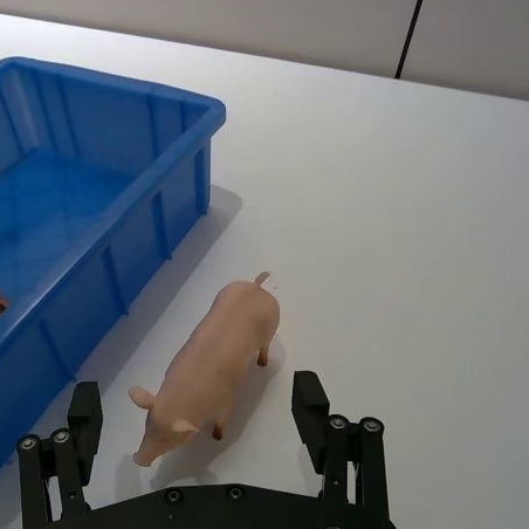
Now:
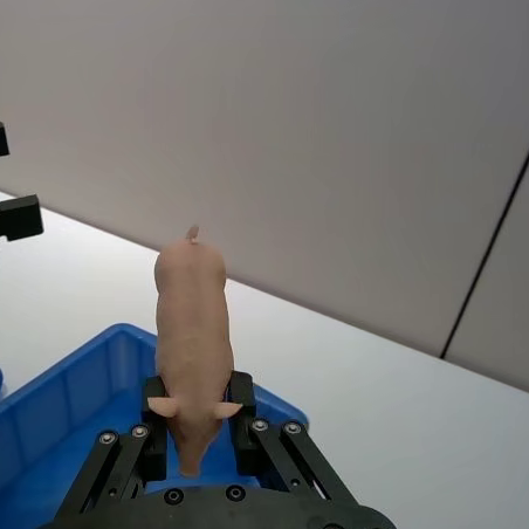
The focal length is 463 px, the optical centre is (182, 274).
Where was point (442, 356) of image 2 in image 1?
[397, 76]
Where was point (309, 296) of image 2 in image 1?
[248, 40]
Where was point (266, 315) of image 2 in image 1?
[199, 66]
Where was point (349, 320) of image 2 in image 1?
[293, 59]
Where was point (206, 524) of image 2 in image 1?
on the gripper
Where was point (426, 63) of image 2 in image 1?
out of view
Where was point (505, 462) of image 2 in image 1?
[455, 157]
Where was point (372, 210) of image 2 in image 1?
out of view
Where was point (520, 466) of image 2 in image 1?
[471, 158]
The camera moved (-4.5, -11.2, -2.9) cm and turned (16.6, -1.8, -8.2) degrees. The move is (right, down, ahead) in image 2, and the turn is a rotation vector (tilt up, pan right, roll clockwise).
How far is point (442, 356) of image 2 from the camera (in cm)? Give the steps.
Match in image 1: (397, 76)
Lens distortion: small
Corrected for the turn = (397, 76) rotated by (-16.6, 1.8, 8.2) degrees = (415, 250)
Disparity in y = 250 - 356 = -106 px
Pixels from centre = 250 - 274 = -24 px
Depth = (focal length × move down - pixels from centre × move ahead) / disparity = (463 × (-11.2) - (-24) × (-2.9)) / (-106) = (-5185.6 - 69.6) / (-106) = -5255.2 / (-106) = 49.6 cm
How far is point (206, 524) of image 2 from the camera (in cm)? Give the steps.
Match in image 1: it moves with the camera, so can't triangulate
Estimated depth ≈ 9.6 cm
